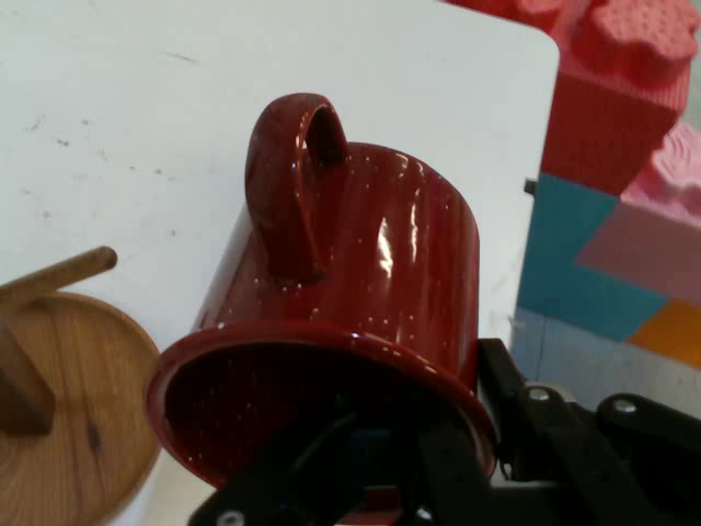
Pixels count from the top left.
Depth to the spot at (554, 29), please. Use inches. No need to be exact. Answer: Approximately 29 inches.
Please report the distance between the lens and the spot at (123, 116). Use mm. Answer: Approximately 497 millimetres.
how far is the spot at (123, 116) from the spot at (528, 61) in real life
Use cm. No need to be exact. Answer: Approximately 35 centimetres.
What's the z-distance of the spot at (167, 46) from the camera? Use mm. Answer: Approximately 542 millimetres.
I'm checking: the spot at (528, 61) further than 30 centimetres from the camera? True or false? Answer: True.
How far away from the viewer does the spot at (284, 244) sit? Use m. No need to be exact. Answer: Approximately 0.13 metres.
